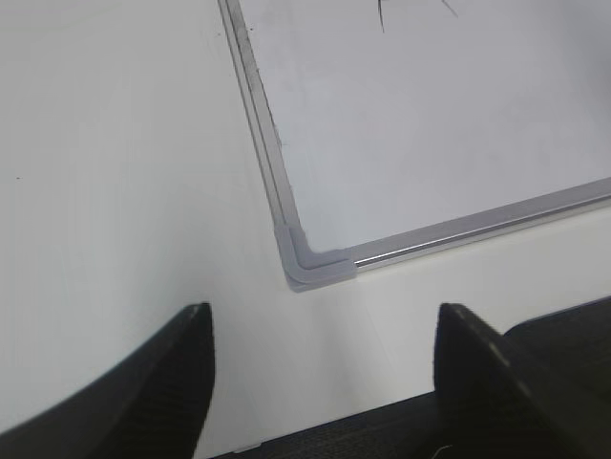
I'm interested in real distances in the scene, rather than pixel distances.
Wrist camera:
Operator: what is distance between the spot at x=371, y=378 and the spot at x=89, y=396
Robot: 24.9 cm
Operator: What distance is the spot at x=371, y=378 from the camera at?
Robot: 30.2 cm
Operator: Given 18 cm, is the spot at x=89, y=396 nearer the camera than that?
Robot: yep
